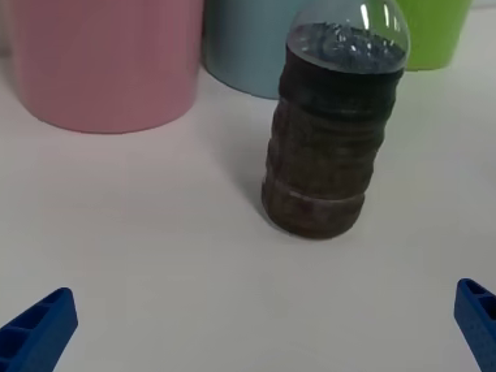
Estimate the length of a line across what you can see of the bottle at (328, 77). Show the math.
True span ~ 6.3 cm
Edges: (284, 64), (394, 98)
Span in pixels = sqrt((394 - 284)**2 + (98 - 64)**2) = 115 px
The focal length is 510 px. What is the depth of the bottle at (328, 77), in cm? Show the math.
Depth = focal length * true span / span in pixels = 510 * 6.3 / 115 = 27.9 cm
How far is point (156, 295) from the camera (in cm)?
26.7
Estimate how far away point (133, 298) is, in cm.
26.4
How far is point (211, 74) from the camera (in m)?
0.50
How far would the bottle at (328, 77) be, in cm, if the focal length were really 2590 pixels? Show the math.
Depth = focal length * true span / span in pixels = 2590 * 6.3 / 115 = 141.9 cm
